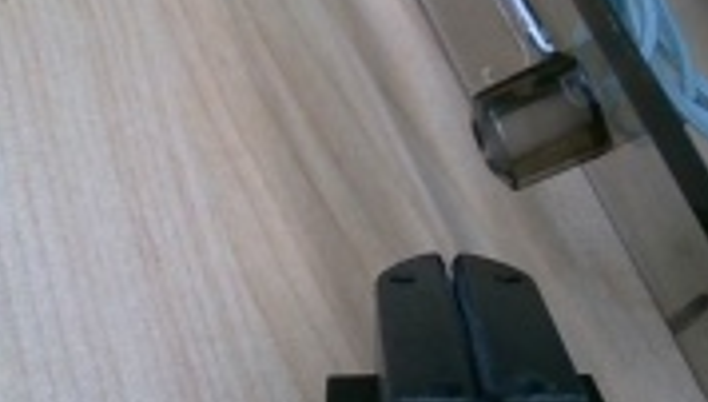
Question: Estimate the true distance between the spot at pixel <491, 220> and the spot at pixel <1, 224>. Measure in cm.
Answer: I'd say 7.1 cm.

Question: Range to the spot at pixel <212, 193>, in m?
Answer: About 0.127 m from the camera.

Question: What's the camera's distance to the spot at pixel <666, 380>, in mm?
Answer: Its depth is about 117 mm.

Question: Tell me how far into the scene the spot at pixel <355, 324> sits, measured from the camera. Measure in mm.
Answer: I'd estimate 120 mm.

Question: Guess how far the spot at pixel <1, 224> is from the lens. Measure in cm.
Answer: I'd say 12.6 cm.

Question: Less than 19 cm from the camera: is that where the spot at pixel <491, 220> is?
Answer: yep

